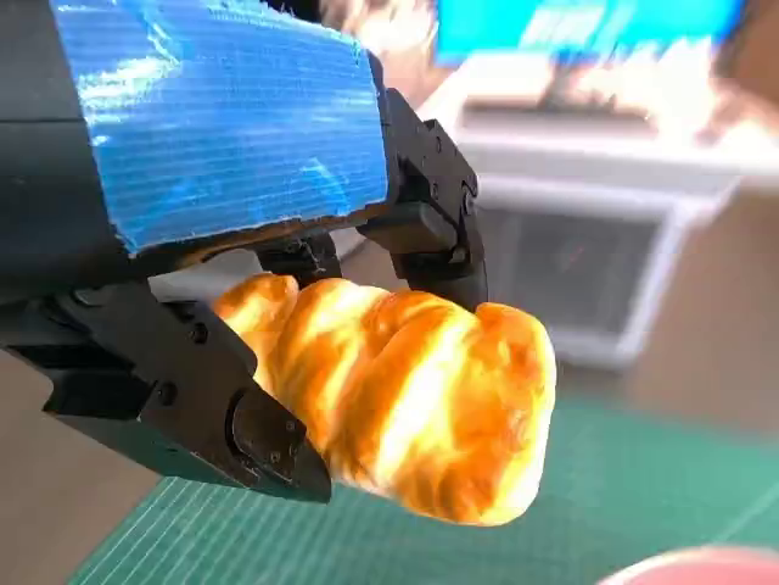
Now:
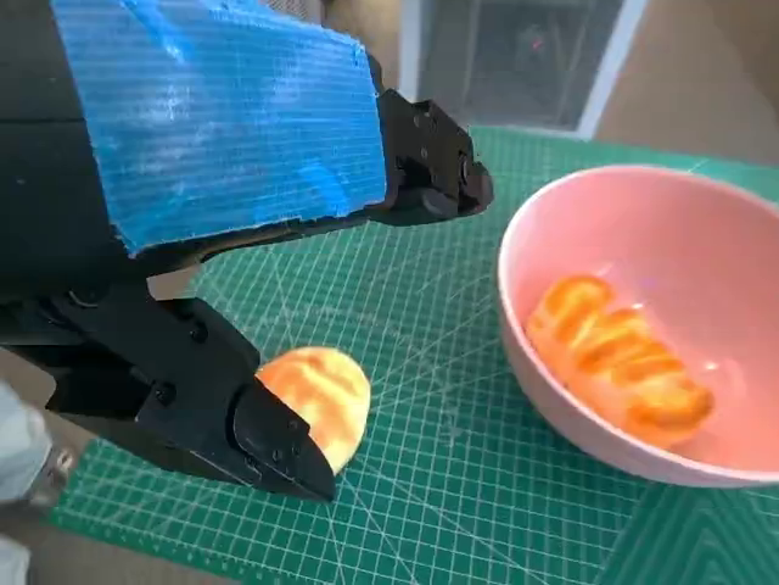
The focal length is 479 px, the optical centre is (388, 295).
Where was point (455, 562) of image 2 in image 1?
out of view
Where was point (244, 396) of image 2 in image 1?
on the gripper
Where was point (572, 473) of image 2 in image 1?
out of view
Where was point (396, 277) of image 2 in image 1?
out of view
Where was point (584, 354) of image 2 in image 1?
out of view
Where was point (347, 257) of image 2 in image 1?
out of view
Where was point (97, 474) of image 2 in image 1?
out of view
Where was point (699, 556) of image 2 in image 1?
out of view
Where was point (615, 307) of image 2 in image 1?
out of view
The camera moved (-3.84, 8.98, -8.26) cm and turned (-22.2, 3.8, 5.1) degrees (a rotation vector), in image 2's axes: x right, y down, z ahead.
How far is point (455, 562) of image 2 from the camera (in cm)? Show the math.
Match in image 1: out of view, so can't triangulate
Depth: about 24.7 cm
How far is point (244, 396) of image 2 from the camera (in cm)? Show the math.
Match in image 1: it moves with the camera, so can't triangulate
Depth: about 9.1 cm
